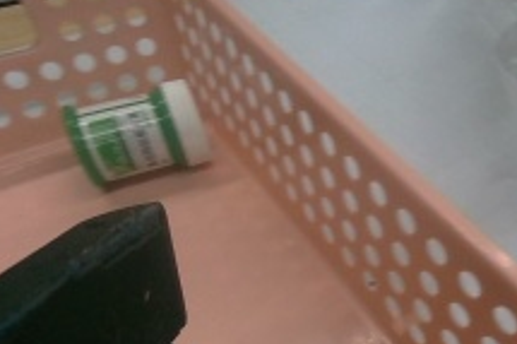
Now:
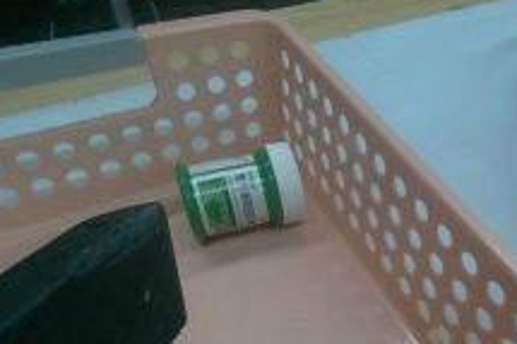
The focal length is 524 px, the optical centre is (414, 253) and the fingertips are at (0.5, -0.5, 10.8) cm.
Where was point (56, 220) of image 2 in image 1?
out of view
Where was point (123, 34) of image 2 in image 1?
out of view
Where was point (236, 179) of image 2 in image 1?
[128, 119]
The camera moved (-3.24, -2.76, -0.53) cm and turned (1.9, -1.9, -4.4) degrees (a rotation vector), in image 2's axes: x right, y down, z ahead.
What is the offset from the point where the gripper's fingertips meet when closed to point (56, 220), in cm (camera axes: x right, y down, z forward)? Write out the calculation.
In image 1: out of view, so can't triangulate
Depth by eye ~ 25.9 cm
Right of the camera ~ -17.9 cm
Down from the camera ~ -1.7 cm
From the fingertips = (right, down, depth) - fingertips = (-17.9, -1.7, 25.9) - (0.5, -0.5, 10.8) = (-18.4, -1.2, 15.1) cm
Would the fingertips close on that exact spot? no
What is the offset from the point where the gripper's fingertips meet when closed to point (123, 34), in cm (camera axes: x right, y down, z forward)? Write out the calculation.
In image 1: out of view, so can't triangulate
Depth by eye ~ 23.2 cm
Right of the camera ~ -13.0 cm
Down from the camera ~ -9.8 cm
From the fingertips = (right, down, depth) - fingertips = (-13.0, -9.8, 23.2) - (0.5, -0.5, 10.8) = (-13.5, -9.3, 12.4) cm
Would the fingertips close on that exact spot? no
